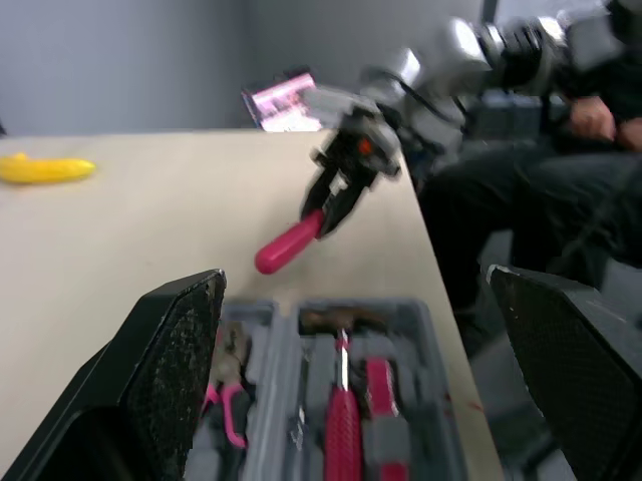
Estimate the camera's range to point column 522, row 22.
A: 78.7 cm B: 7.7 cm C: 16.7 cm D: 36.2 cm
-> D
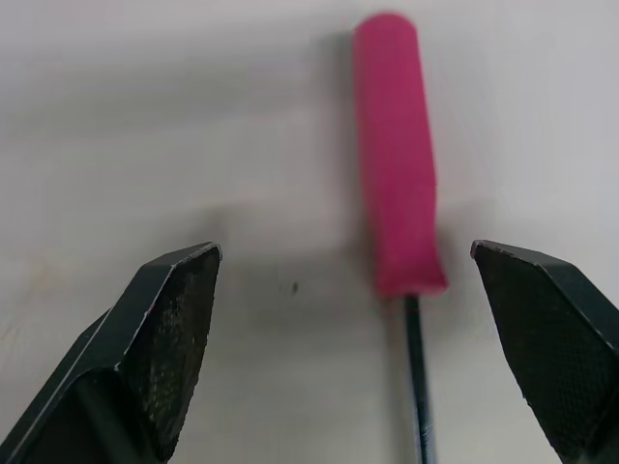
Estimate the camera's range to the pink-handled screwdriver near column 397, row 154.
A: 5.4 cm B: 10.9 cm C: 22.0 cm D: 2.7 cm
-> B
